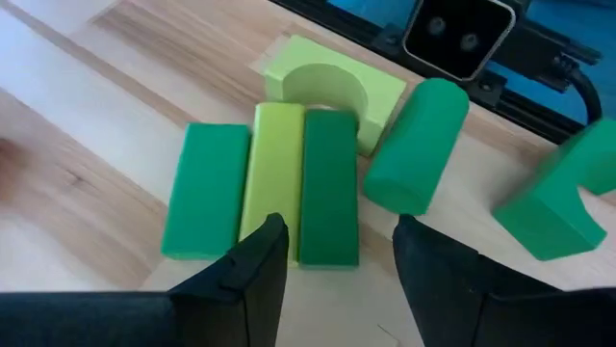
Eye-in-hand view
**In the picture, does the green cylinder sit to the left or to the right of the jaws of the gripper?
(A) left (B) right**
B

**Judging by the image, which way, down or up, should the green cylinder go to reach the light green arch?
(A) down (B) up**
B

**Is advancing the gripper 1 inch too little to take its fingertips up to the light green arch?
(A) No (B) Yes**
B

